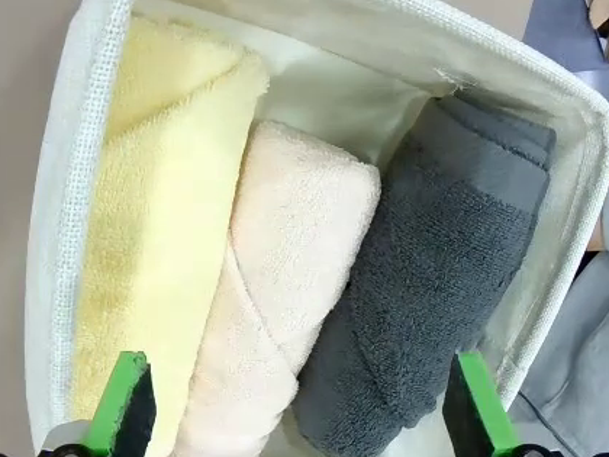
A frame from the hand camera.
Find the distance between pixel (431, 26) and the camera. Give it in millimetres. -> 163 millimeters
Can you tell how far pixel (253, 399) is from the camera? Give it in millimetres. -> 262 millimeters
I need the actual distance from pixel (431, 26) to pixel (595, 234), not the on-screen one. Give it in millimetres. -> 362 millimeters
